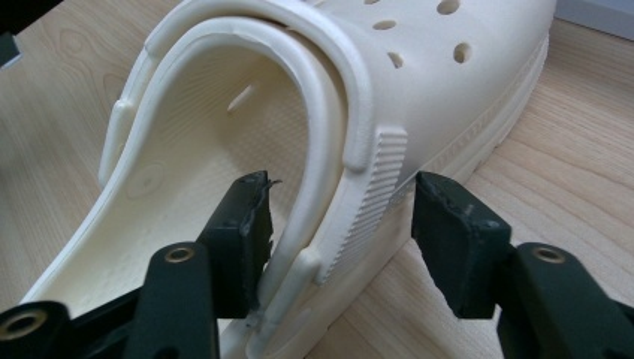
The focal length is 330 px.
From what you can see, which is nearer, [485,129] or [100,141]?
[485,129]

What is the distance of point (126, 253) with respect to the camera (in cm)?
14.3

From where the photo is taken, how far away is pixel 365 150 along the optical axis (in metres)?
0.075

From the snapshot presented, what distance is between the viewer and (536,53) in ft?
0.366

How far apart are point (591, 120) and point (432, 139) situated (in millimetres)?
110

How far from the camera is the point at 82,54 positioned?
0.266 metres

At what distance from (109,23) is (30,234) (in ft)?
0.614

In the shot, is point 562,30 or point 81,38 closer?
point 562,30

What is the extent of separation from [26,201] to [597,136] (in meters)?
0.318

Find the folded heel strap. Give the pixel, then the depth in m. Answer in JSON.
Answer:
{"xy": [329, 127], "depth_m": 0.072}

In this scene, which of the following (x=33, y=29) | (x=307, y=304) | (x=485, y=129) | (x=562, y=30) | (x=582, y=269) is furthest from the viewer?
(x=33, y=29)

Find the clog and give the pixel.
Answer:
(186, 150)

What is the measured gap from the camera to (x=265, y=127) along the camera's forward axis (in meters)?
0.181

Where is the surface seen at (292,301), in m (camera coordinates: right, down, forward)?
(-0.006, 0.029, 0.077)

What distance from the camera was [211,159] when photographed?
0.166 metres

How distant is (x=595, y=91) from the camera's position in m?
0.151

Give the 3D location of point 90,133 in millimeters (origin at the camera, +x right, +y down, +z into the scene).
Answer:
(-155, -31, 221)

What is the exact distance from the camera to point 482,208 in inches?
2.91
